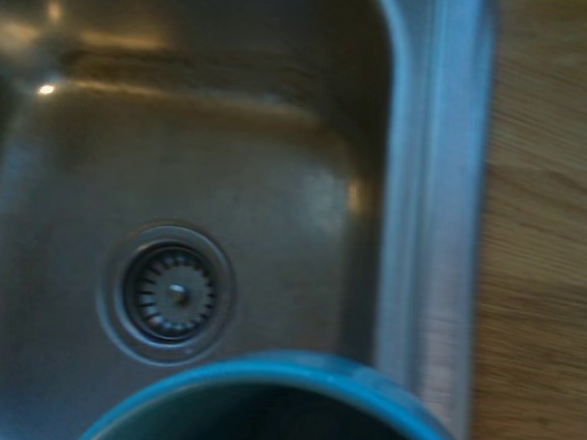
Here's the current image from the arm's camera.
### What's the range from the camera to point (524, 271)?
That's 0.280 m.

### What distance separates point (483, 242) from the camera?
About 0.286 m.

### What's the range from the camera to point (585, 37)?
It's roughly 0.297 m from the lens.

### Work out how far point (511, 273) is from the camera's viewpoint.
Close to 0.281 m.

### what's the real distance point (511, 273) to point (524, 271)
Around 0.006 m, point to point.

### camera to point (487, 359) distance pls
The camera is 0.277 m from point (487, 359).

